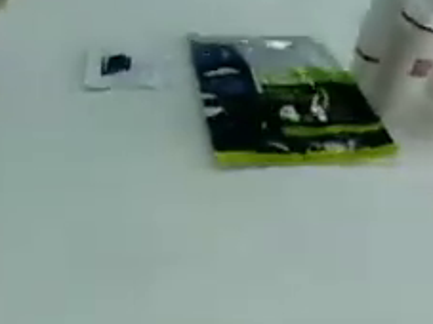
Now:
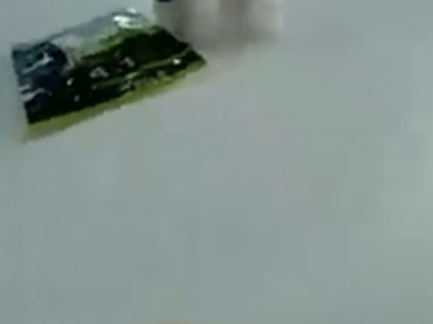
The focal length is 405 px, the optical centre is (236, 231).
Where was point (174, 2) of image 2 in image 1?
[379, 66]
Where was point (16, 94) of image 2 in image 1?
[194, 99]
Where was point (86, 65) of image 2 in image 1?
[274, 97]
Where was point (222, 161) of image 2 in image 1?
[399, 272]
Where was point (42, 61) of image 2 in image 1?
[226, 71]
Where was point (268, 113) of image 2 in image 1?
out of view
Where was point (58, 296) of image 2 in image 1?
out of view
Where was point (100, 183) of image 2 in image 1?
[285, 255]
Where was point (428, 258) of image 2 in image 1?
out of view
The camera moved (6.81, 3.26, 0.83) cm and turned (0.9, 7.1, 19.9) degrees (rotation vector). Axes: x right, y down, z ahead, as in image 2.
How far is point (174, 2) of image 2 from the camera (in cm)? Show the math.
Same point in image 1: (379, 66)
Lens distortion: too large to triangulate
Depth ≈ 24.4 cm
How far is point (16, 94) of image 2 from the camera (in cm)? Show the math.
Same point in image 1: (194, 99)
Lens distortion: too large to triangulate
Depth ≈ 24.0 cm
